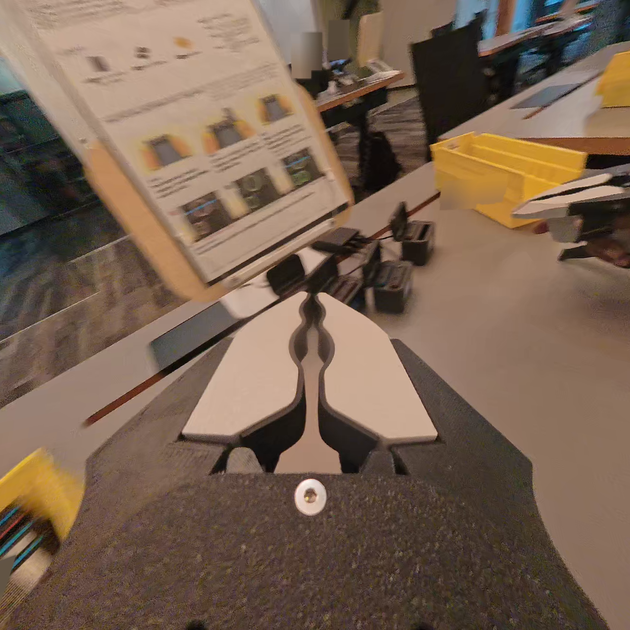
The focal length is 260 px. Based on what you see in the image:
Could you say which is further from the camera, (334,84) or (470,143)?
(334,84)

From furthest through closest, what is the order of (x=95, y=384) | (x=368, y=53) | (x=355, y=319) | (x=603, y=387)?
(x=368, y=53), (x=95, y=384), (x=603, y=387), (x=355, y=319)

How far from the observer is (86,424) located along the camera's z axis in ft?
1.312

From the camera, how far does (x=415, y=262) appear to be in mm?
481

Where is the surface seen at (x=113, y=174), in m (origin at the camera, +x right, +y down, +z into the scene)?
(-0.250, -0.175, 0.328)

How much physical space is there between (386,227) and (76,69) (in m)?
0.540

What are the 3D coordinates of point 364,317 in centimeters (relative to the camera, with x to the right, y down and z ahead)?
(2.0, 0.1, 10.7)

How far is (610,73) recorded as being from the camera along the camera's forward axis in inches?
24.41

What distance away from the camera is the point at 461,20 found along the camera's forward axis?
4894 millimetres

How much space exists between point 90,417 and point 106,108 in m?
0.428

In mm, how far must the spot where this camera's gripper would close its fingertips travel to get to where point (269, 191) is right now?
333

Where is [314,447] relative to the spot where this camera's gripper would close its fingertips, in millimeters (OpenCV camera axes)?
(0, 160, 156)

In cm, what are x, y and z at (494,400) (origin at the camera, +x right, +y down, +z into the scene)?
(19.8, 9.4, 29.0)

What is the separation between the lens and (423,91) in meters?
1.125

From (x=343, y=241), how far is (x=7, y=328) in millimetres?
3288

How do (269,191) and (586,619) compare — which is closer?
(586,619)

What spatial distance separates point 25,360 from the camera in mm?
1874

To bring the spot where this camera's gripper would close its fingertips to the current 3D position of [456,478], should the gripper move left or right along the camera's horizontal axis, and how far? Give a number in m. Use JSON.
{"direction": "right", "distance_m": 0.031}

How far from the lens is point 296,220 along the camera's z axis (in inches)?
17.07

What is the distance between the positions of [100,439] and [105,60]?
0.487 metres

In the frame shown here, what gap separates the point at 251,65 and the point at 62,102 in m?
2.070

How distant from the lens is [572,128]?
618mm

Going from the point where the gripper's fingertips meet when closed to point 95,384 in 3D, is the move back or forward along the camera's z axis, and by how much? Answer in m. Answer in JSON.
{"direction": "forward", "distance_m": 0.315}

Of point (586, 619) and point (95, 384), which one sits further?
point (95, 384)

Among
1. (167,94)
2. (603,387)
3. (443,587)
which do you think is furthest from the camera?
(167,94)

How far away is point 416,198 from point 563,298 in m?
0.425

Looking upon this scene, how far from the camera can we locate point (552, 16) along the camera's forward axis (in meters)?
3.014
